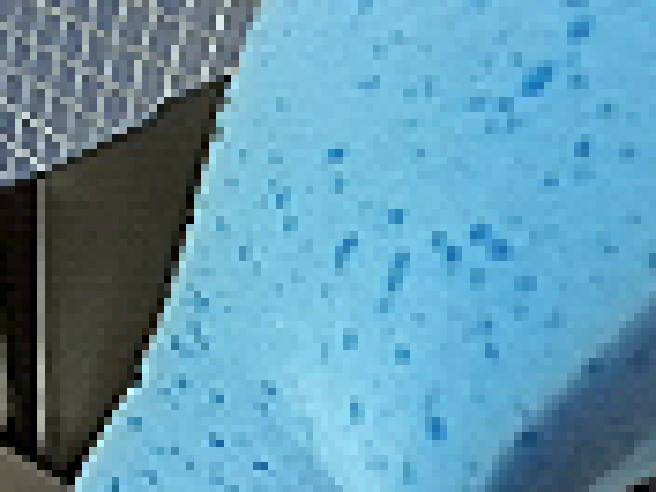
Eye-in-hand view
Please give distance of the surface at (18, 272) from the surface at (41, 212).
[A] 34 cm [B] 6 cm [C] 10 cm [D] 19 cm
B
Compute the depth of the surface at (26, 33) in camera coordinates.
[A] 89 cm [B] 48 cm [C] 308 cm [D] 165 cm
A
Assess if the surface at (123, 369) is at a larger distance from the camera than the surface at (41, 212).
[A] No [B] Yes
A
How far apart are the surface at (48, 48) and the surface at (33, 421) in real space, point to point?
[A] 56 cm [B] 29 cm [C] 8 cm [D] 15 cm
A
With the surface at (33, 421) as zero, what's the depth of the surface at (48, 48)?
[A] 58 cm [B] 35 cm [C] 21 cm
B
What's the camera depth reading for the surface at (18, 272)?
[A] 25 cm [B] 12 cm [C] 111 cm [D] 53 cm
D
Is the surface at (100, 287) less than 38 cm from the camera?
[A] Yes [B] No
B
